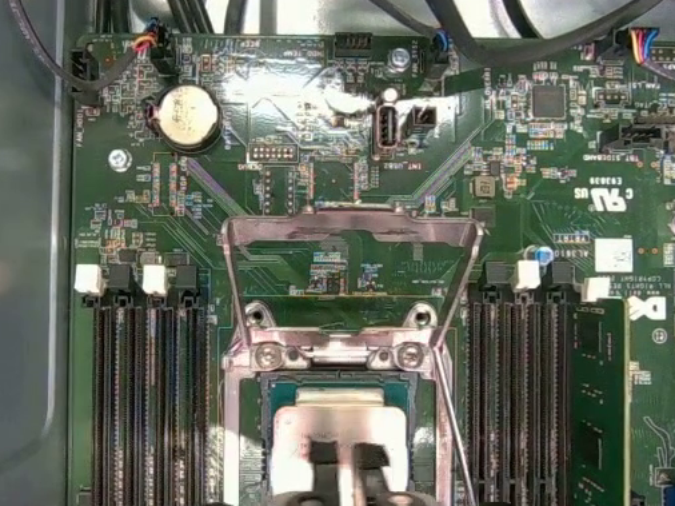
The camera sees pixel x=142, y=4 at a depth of 195 millimeters.
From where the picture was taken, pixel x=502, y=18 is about 199 millimeters away.
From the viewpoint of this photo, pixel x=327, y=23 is 196 millimeters away.
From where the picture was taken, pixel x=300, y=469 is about 165 millimeters away.
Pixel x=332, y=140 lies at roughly 181 millimeters from the camera.
